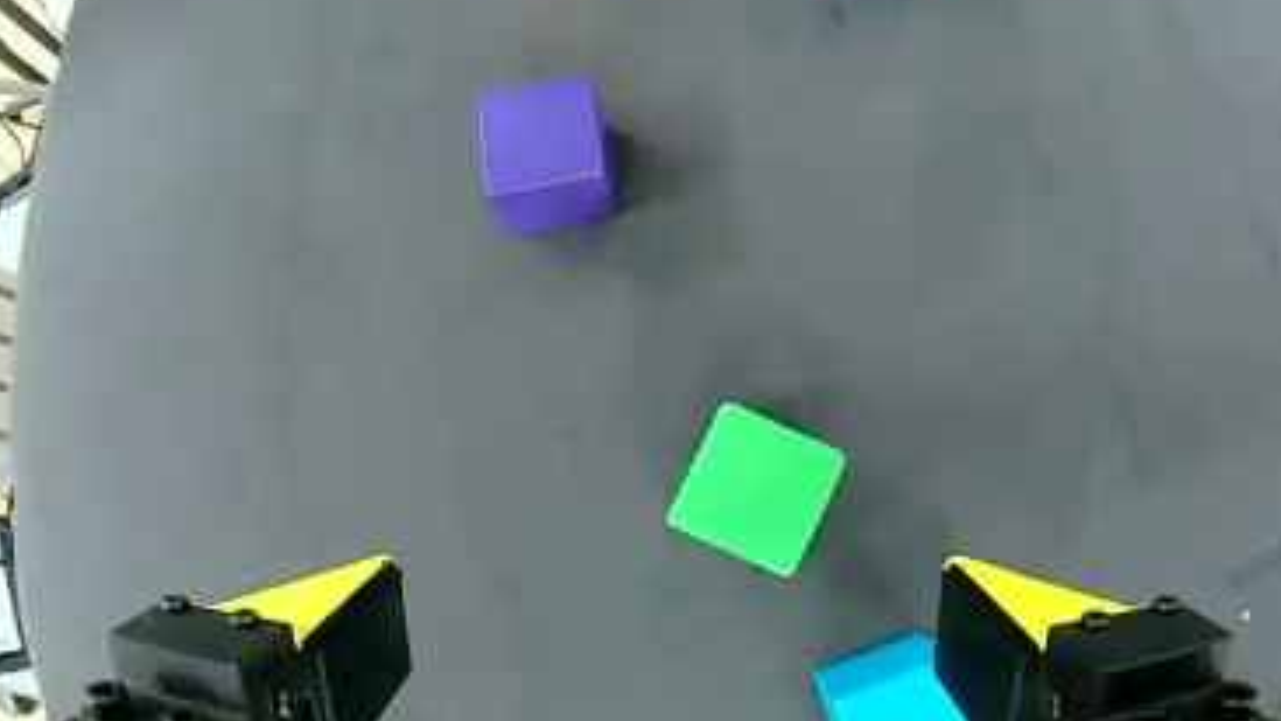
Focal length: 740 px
Turning the picture a quarter turn clockwise, is the green cube @ (757, 491) then above or below the purple cube @ (547, 169)?
Below.
If the green cube @ (757, 491) and the purple cube @ (547, 169) exchange spots in this image, where does the purple cube @ (547, 169) sit relative to the green cube @ (757, 491), right or left?
Right.
Working up from the photo's lower edge, would the purple cube @ (547, 169) be met sooner than the green cube @ (757, 491)?
No.
